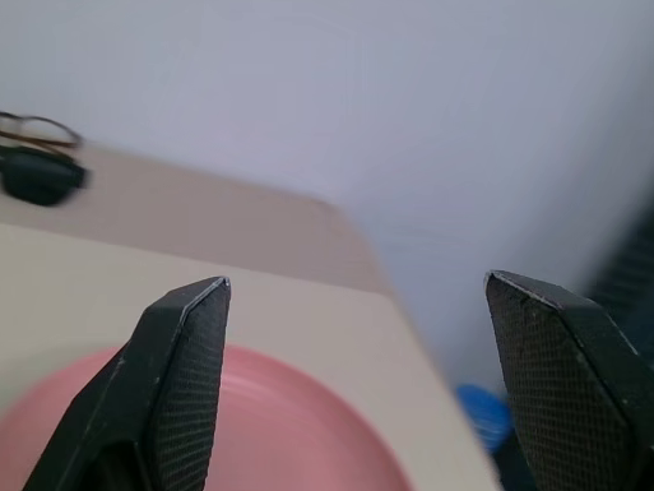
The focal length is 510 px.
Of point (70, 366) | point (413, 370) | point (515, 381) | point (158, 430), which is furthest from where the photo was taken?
point (413, 370)

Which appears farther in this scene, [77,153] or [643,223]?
[643,223]

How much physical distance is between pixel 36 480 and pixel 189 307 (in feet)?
0.105

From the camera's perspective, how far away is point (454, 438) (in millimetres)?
340

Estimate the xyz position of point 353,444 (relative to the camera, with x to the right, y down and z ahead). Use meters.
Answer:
(0.015, 0.111, 0.281)

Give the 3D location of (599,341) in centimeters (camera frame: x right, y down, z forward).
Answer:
(3.8, 1.3, 7.1)

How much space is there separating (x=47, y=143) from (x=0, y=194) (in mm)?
111

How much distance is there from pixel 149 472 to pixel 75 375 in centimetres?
21.8

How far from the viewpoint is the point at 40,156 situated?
432 millimetres

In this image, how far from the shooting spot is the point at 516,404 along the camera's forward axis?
0.088m

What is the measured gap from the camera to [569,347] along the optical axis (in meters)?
0.071

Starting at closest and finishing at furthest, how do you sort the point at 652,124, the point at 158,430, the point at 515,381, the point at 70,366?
the point at 158,430 → the point at 515,381 → the point at 70,366 → the point at 652,124

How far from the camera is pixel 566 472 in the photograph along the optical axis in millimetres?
70

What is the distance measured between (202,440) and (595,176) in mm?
920

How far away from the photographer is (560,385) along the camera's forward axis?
73mm

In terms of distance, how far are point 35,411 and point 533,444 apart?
22.5 cm

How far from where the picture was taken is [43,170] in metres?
0.428

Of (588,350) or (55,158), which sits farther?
(55,158)

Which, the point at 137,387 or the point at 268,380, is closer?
the point at 137,387

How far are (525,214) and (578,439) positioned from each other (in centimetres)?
84.3

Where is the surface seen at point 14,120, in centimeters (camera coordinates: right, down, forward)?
(-32.2, -12.9, 51.3)

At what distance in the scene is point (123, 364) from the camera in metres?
0.067

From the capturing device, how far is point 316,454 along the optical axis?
273 mm
